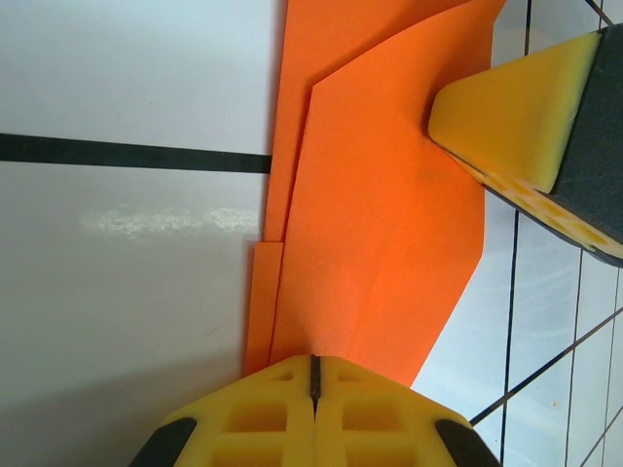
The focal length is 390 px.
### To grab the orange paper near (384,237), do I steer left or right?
Right, judging by the image.

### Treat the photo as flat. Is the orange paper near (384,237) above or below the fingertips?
The orange paper near (384,237) appears above the fingertips in the photo.

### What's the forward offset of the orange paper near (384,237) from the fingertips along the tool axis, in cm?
2.8 cm from the fingertips.

